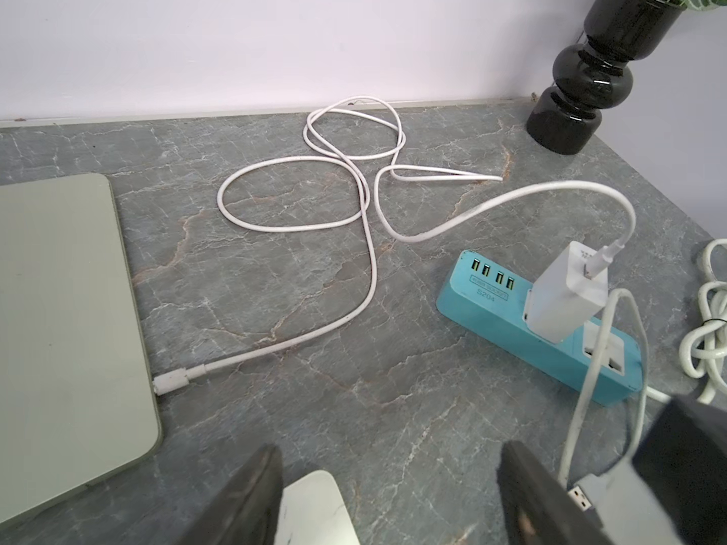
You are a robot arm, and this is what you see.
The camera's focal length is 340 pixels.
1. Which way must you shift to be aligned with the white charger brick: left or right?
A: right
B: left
A
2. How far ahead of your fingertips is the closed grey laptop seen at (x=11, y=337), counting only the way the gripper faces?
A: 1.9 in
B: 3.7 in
B
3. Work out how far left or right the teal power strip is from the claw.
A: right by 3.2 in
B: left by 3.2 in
A
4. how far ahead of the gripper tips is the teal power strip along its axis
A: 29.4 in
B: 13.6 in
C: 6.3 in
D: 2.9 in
C
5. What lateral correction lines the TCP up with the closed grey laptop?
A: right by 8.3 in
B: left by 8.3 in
B
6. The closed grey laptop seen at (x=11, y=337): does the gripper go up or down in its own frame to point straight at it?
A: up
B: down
B
